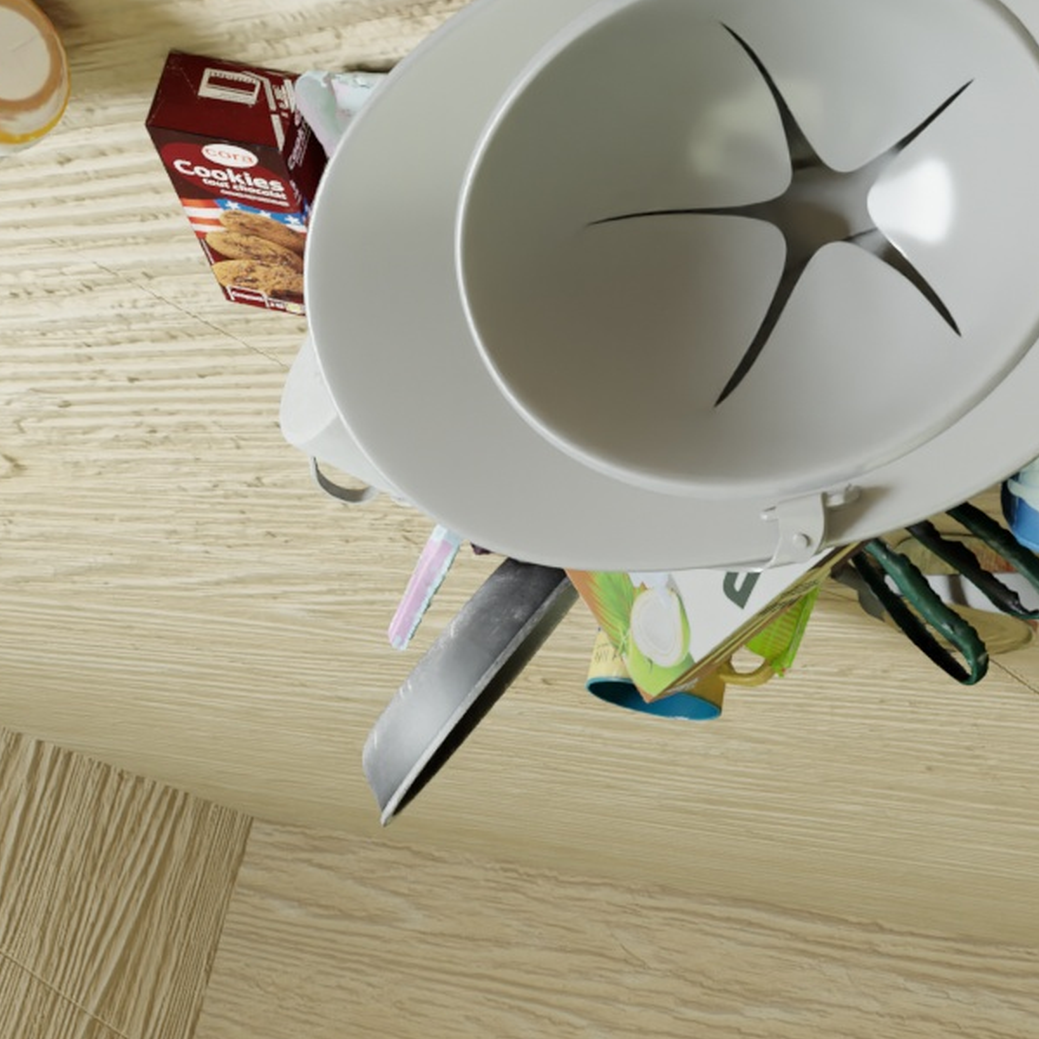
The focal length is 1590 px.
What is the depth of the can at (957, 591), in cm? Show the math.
Edges: (901, 531), (1014, 652)
True size ≈ 9.4 cm
Size in pixels = √((1014 − 901)² + (652 − 531)²) = 166 px
Depth = focal length × true size / size in pixels = 1590 × 9.4 / 166 = 90.0 cm
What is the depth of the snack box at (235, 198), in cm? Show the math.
Edges: (235, 61), (235, 303)
True size ≈ 9.7 cm
Size in pixels = 303 − 61 = 242 px
Depth = focal length × true size / size in pixels = 1590 × 9.7 / 242 = 63.7 cm
